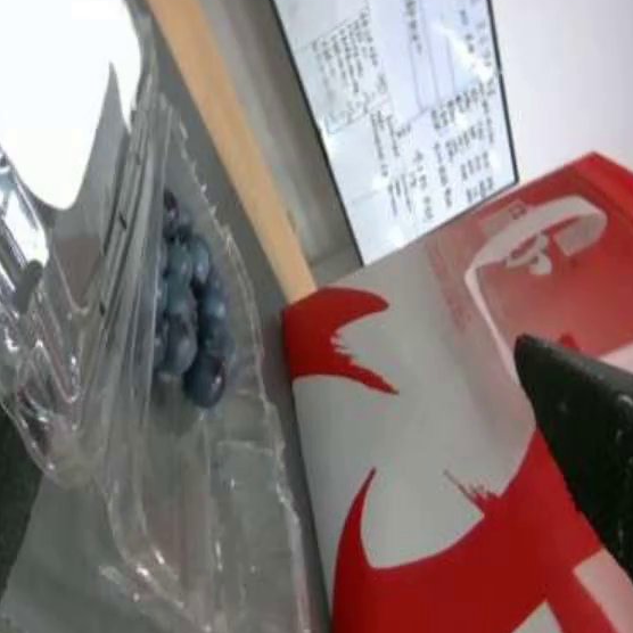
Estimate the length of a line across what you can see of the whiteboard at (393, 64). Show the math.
True size ~ 89.9 cm
Edges: (306, 94), (493, 30)
Apparent size = sqrt((493 - 306)**2 + (94 - 30)**2) = 198 px
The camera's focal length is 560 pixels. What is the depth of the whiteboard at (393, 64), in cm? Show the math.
Distance from the camera = focal length * true size / apparent size = 560 * 89.9 / 198 = 254.3 cm
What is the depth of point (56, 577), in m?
0.14
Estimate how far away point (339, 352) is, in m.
0.47
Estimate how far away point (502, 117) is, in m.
2.81
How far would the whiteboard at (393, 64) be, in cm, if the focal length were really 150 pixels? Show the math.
Distance from the camera = focal length * true size / apparent size = 150 * 89.9 / 198 = 68.1 cm
